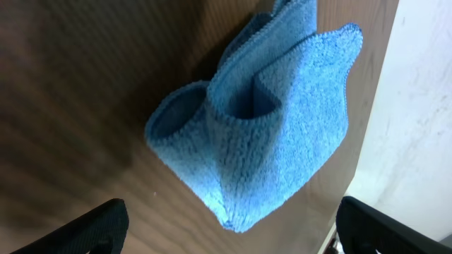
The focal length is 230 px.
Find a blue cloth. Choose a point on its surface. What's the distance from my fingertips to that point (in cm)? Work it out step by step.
Where the fingertips would meet: at (225, 208), depth ~ 9.5 cm
Blue cloth: at (245, 131), depth ~ 9.8 cm
Ahead = object depth - fingertip depth = 9.8 - 9.5 = 0.3 cm
Right of the fingertips ~ 0.8 cm
Down from the fingertips ~ -3.2 cm
Distance = sqrt(ahead**2 + right**2 + down**2) = sqrt(0.3**2 + 0.8**2 + (-3.2)**2) = 3.3 cm
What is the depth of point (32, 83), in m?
0.078
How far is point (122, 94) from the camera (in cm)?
10.3
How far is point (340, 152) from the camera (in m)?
0.530
